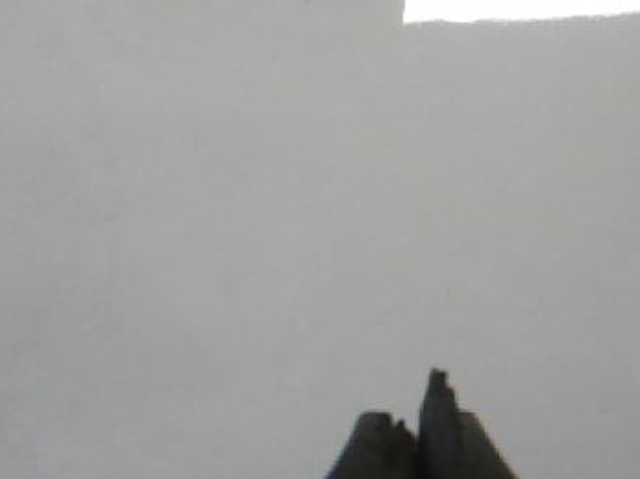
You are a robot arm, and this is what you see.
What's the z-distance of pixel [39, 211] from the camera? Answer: 35.8 centimetres.
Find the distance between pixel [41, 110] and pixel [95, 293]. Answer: 7.1 centimetres.
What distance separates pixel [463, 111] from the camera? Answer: 34.9 centimetres.
